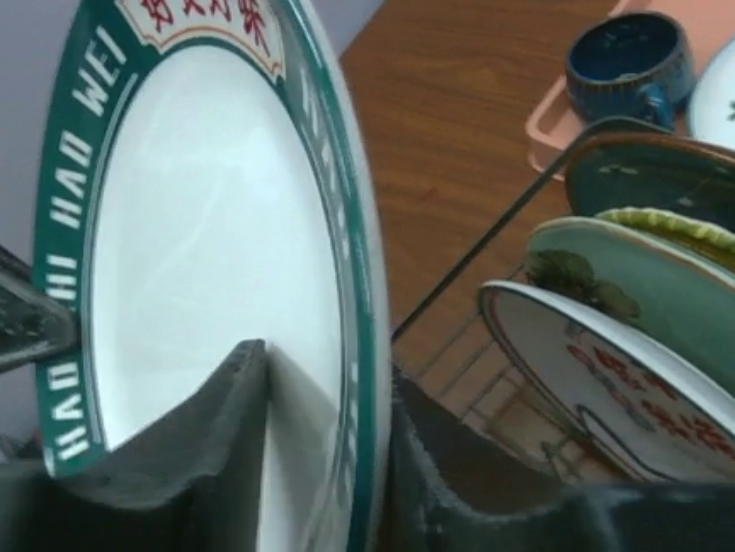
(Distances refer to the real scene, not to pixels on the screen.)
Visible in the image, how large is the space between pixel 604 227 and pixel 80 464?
0.749 ft

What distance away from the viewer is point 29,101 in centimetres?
57.6

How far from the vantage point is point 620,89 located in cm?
47.1

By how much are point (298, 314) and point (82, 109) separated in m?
0.125

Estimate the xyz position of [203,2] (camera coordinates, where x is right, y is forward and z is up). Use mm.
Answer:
(-42, 166, 69)

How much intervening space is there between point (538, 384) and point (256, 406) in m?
0.333

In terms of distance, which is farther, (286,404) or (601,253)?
(601,253)

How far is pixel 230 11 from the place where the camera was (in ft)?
0.522

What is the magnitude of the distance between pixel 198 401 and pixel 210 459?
0.024 meters

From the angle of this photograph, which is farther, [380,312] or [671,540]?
[380,312]

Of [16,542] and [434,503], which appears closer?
[16,542]

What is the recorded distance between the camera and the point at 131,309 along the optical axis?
22.1 cm

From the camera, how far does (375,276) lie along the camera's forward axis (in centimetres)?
9.8

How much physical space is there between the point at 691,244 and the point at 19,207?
563 millimetres

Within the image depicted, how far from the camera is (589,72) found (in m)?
0.502

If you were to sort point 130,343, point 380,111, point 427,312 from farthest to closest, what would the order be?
point 380,111 > point 427,312 > point 130,343

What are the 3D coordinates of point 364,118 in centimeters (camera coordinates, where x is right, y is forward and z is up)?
(-0.4, 70.7, 16.6)

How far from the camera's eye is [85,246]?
23.5 cm

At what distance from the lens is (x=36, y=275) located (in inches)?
9.40

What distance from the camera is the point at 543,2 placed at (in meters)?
0.674

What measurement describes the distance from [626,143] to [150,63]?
20.7 centimetres

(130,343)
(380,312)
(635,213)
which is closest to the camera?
(380,312)

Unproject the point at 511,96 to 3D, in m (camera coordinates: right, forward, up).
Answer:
(0.131, 0.626, 0.165)
